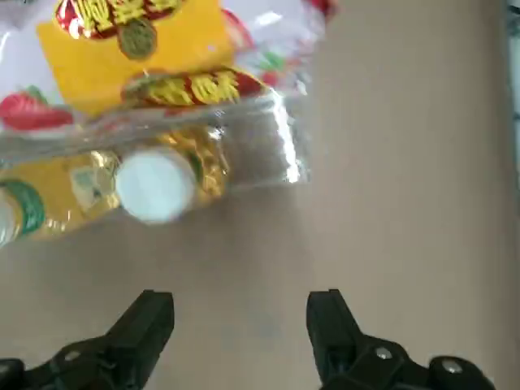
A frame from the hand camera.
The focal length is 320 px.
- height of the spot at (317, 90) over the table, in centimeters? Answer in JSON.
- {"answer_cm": 0.0}
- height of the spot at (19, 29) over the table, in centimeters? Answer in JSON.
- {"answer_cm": 17.5}
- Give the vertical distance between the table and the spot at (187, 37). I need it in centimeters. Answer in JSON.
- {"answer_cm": 17.4}
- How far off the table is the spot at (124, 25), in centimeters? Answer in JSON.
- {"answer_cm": 17.3}
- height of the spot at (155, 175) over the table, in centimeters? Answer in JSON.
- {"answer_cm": 16.1}
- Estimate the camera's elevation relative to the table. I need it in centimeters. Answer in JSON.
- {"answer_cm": 32.5}
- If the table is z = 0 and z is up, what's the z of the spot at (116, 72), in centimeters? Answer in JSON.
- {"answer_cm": 17.4}
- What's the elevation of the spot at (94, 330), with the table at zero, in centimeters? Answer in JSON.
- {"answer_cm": 0.0}
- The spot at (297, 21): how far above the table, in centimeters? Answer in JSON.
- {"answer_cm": 17.3}
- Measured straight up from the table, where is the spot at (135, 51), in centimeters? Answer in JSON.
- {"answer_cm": 17.3}
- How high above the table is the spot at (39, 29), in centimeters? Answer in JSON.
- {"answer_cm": 17.5}
